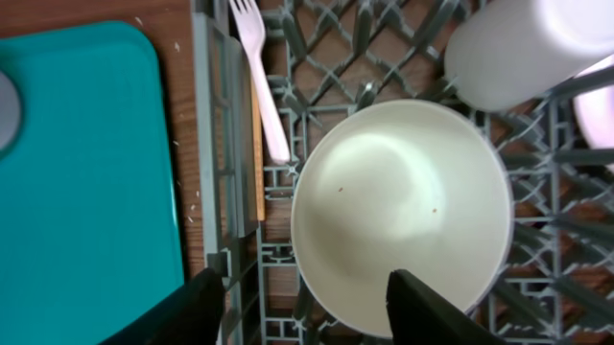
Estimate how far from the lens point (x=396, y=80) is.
~27.7 cm
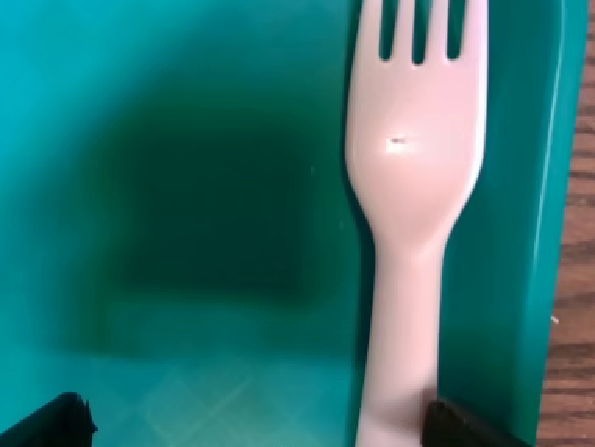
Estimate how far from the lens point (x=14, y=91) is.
~10.3 cm
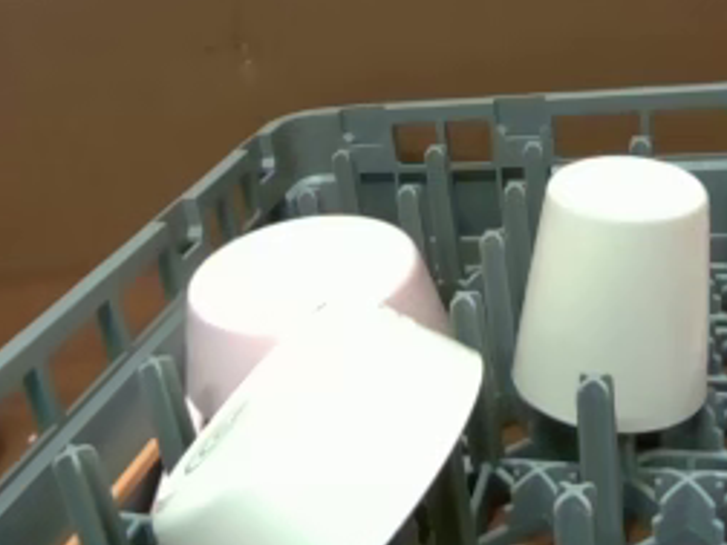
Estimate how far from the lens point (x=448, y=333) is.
~39.1 cm
